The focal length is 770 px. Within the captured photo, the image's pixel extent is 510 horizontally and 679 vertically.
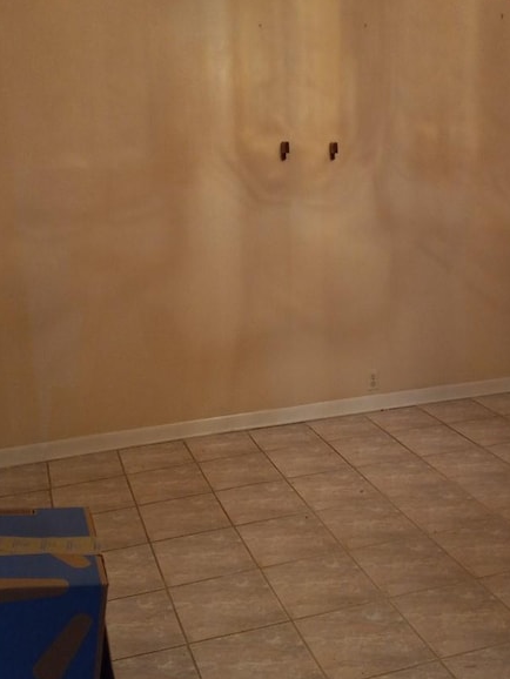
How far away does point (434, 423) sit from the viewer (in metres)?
4.21

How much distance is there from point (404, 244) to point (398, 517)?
65.5 inches

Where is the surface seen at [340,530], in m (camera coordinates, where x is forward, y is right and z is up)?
(3.10, 0.34, -0.76)

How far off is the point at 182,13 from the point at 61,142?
849mm

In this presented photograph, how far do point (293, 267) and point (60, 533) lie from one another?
2.49 metres

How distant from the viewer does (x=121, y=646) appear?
245 centimetres

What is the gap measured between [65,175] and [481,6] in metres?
2.39

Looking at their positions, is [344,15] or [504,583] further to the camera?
[344,15]

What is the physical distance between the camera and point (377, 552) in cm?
293

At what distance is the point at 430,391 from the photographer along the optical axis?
4.51 meters

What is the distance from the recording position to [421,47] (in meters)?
4.04

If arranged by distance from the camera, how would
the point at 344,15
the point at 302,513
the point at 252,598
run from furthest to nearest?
1. the point at 344,15
2. the point at 302,513
3. the point at 252,598

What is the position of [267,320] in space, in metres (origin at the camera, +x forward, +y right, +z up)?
(4.11, 0.07, 0.10)

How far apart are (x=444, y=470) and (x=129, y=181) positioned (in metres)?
2.03

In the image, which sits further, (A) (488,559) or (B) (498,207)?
(B) (498,207)

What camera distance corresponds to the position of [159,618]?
2.58 m

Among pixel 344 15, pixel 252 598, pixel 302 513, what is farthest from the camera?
pixel 344 15

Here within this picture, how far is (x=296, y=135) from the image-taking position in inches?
155

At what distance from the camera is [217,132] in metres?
3.82

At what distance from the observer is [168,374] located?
13.2 ft

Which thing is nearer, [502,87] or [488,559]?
[488,559]

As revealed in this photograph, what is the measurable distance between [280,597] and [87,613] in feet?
4.00

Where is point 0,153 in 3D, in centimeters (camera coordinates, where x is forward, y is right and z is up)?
(352, -117, 85)
